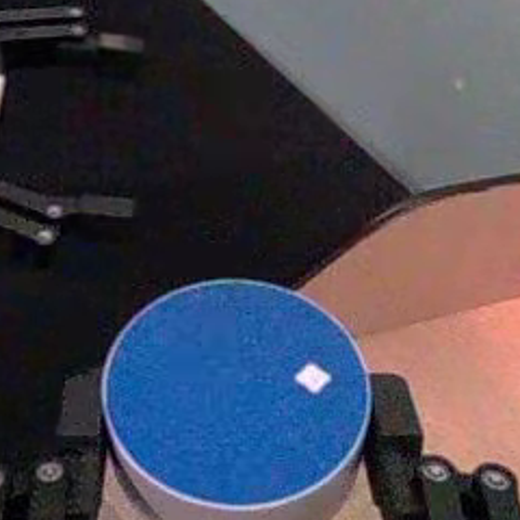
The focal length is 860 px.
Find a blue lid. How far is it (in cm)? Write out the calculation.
Location: (237, 386)
Edge pixels: (102, 393), (369, 393)
Size in the image = 369 - 102 = 267 px
Actual size ≈ 4.7 cm
Distance from the camera = focal length × actual size / size in the image = 860 × 4.7 / 267 = 15.1 cm
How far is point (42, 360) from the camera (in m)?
0.379
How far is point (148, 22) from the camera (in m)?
0.712
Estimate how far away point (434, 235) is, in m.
0.280
